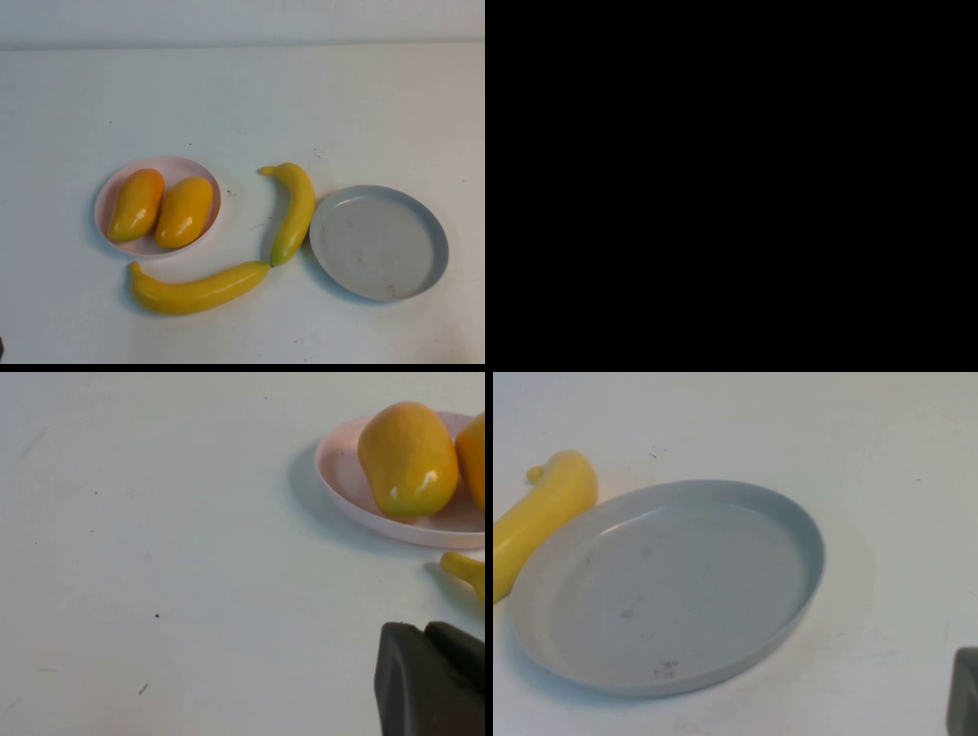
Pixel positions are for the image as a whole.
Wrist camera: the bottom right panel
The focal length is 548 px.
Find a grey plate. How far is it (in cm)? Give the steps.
Location: (675, 593)
Endpoints: (514, 633), (823, 546)
Apparent span = sqrt((823 - 514)**2 + (633 - 546)**2) = 321 px
Real span ~ 18.5 cm
Depth = focal length * real span / apparent span = 548 * 18.5 / 321 = 31.6 cm
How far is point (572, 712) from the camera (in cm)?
27.7
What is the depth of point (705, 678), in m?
0.277
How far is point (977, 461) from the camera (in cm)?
42.3
